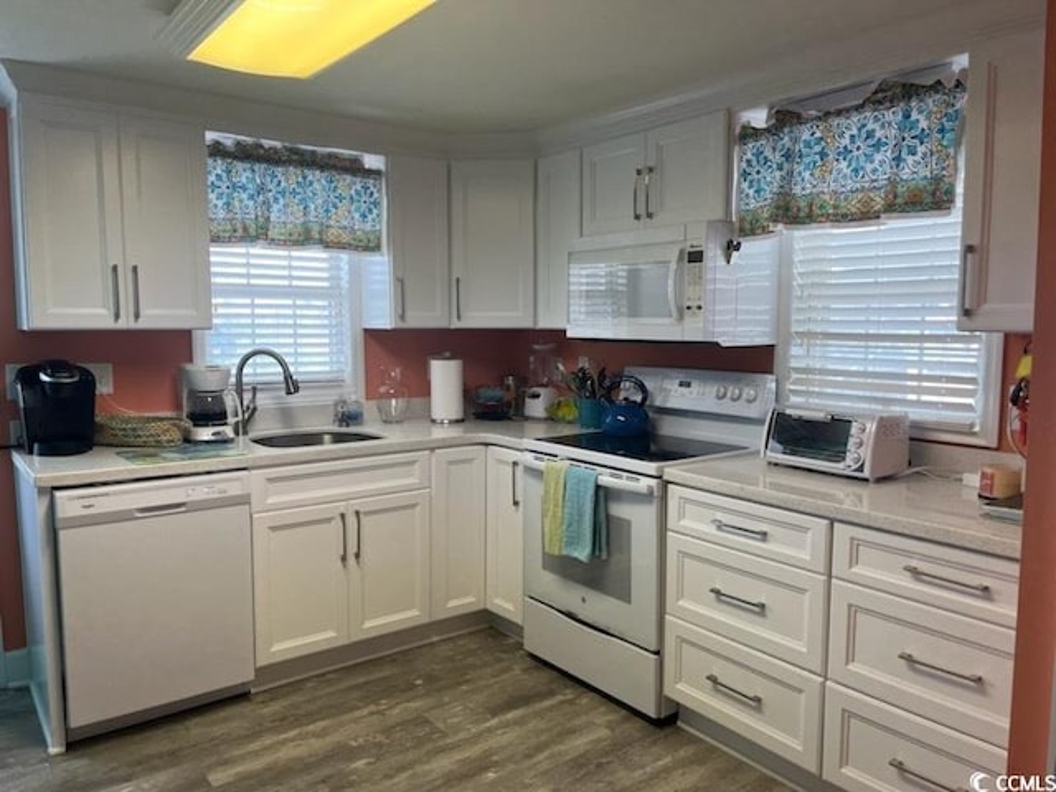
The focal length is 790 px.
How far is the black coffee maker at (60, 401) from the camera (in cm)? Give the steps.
Endpoints: (55, 359), (55, 456)
Physical size ≈ 34.3 cm
Apparent size = 456 - 359 = 97 px
Distance = focal length * physical size / apparent size = 790 * 34.3 / 97 = 279.4 cm
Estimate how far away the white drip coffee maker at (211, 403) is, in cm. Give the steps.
Endpoints: (206, 364), (210, 442)
Physical size ≈ 31.2 cm
Apparent size = sqrt((210 - 206)^2 + (442 - 364)^2) = 78 px
Distance = focal length * physical size / apparent size = 790 * 31.2 / 78 = 316.0 cm
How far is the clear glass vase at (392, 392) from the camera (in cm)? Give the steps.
Endpoints: (393, 367), (393, 423)
Physical size ≈ 27.3 cm
Apparent size = 423 - 367 = 56 px
Distance = focal length * physical size / apparent size = 790 * 27.3 / 56 = 385.1 cm
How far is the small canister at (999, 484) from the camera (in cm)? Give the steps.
Endpoints: (978, 481), (1022, 481)
Physical size ≈ 11.4 cm
Apparent size = 1022 - 978 = 44 px
Distance = focal length * physical size / apparent size = 790 * 11.4 / 44 = 204.7 cm
